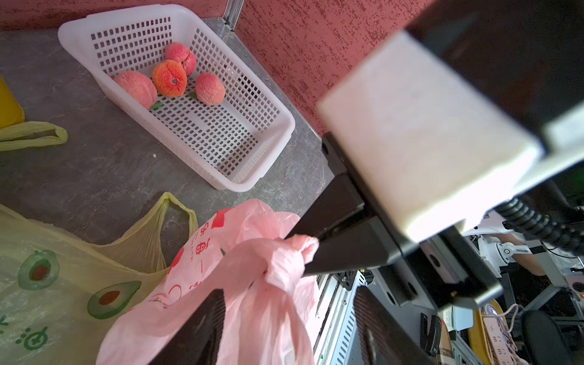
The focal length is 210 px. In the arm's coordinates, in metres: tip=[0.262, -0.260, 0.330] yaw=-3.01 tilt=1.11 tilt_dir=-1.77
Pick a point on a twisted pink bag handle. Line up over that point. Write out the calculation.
Twisted pink bag handle: at (308, 250)
Going straight down, the gripper lands at: (181, 308)
Error right in the image ≈ 0.005 m
Error up in the image ≈ 0.018 m
Image right, in the arm's axes = (cos(yaw), sin(yaw)) = (cos(-3.01), sin(-3.01)) = (-0.991, -0.131)
Image up, in the arm's axes = (-sin(yaw), cos(yaw)) = (0.131, -0.991)
Move = error right × image right + error up × image up = 0.005 × (-0.991, -0.131) + 0.018 × (0.131, -0.991) = (-0.003, -0.018) m
New position = tip + move = (0.262, -0.260) + (-0.003, -0.018) = (0.259, -0.278) m
Distance to move = √((-0.003)² + (-0.018)²) = 0.018 m
Already lined up (within 0.02 m)? 0.018 < 0.02, so yes
